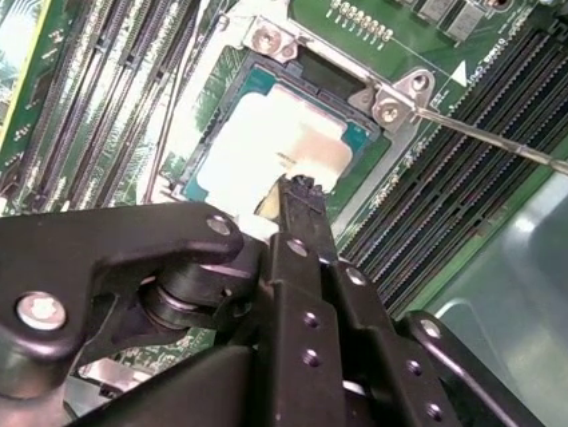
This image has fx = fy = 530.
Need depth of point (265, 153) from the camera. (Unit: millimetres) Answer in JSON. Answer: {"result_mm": 179}
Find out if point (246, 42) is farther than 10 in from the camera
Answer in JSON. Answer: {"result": false}
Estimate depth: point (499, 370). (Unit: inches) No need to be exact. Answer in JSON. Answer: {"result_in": 7}
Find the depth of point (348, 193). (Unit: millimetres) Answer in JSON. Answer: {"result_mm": 196}
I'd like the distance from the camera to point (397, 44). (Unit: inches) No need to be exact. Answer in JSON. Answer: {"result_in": 7}
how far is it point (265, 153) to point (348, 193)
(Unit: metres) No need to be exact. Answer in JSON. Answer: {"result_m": 0.04}
